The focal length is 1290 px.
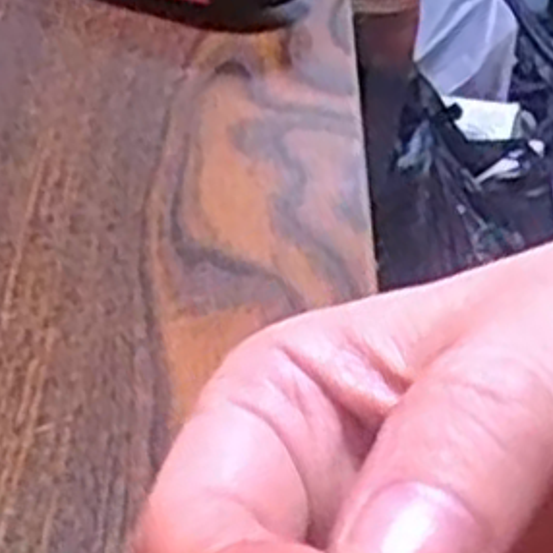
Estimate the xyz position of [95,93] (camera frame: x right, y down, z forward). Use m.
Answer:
(-0.052, -0.053, 0.375)

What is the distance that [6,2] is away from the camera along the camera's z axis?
0.418 m

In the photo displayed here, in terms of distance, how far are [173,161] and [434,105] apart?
998 millimetres

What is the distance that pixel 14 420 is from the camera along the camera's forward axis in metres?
0.263

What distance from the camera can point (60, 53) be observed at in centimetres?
39.3

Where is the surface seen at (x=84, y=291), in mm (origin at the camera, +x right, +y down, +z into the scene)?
(-45, 3, 300)

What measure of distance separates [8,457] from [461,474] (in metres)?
0.149

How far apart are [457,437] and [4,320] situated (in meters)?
0.182

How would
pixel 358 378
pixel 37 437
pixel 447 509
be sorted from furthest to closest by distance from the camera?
1. pixel 37 437
2. pixel 358 378
3. pixel 447 509

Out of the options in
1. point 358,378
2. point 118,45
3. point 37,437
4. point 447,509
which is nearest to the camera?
point 447,509

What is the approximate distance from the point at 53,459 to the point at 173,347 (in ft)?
0.142

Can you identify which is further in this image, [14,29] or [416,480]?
[14,29]

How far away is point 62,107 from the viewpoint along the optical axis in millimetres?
367

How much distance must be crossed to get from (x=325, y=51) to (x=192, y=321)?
0.480 feet

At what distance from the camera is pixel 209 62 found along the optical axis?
395mm

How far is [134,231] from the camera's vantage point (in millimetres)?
321

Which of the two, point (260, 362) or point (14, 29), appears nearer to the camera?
point (260, 362)

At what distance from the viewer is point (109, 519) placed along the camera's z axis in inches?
9.52

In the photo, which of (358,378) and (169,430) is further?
(169,430)

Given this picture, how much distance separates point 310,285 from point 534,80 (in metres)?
1.602

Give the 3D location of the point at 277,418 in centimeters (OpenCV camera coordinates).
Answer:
(0.0, 1.8, 16.4)

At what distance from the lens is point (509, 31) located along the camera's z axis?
1.640 m

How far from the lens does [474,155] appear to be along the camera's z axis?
4.252ft
